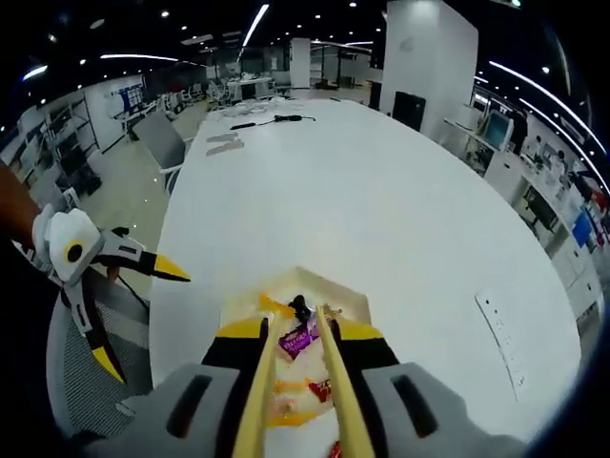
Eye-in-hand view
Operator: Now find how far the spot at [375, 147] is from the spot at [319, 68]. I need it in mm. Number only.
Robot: 6237
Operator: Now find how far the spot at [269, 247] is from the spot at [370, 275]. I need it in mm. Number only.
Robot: 183
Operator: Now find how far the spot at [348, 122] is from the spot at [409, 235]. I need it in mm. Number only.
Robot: 771
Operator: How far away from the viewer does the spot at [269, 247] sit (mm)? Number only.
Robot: 356
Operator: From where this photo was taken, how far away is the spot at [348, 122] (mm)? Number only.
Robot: 904
